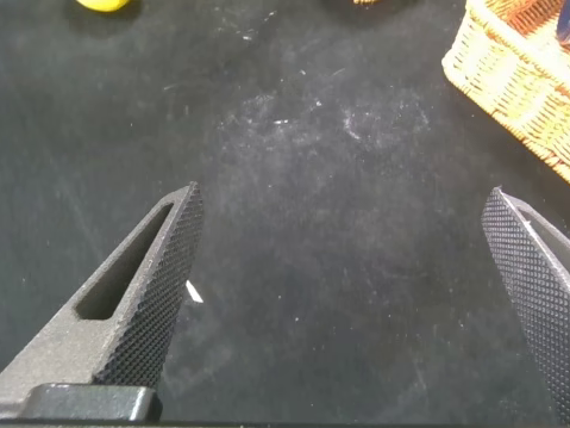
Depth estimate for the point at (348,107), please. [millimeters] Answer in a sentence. It's about 322 mm away.
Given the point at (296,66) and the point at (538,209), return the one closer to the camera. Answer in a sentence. It's the point at (538,209).
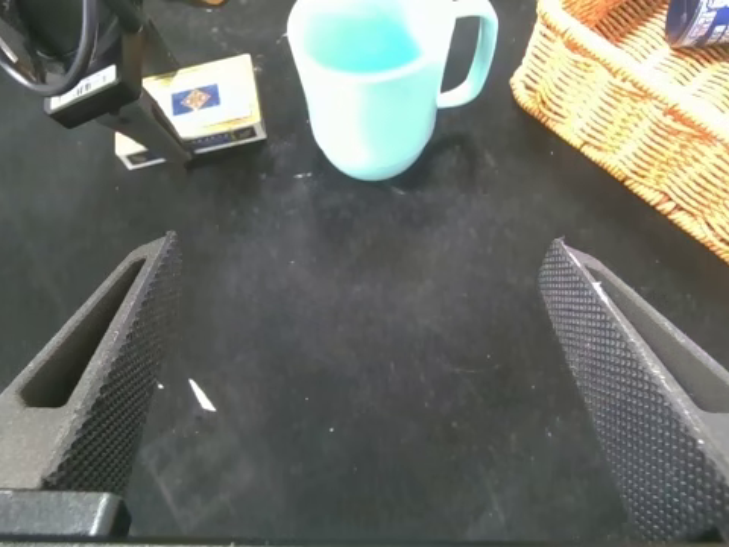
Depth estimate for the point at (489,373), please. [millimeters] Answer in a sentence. It's about 265 mm away.
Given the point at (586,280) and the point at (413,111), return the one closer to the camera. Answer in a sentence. It's the point at (586,280).
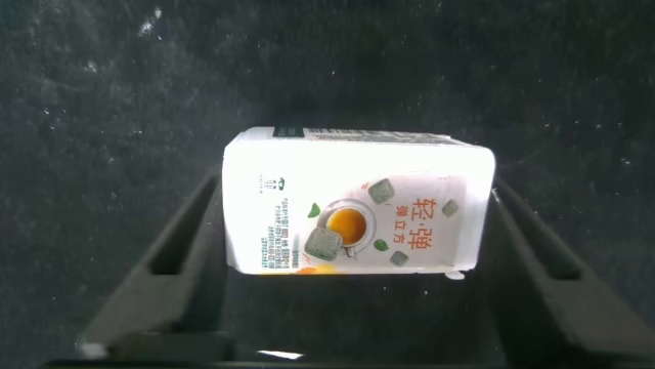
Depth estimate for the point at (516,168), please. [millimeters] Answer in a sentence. It's about 144 mm away.
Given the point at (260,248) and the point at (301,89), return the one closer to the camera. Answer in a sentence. It's the point at (260,248).
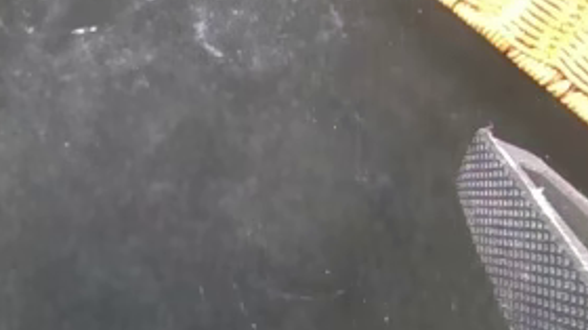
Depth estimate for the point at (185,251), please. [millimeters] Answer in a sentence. It's about 275 mm away.
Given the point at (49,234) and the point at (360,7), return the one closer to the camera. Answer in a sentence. It's the point at (49,234).
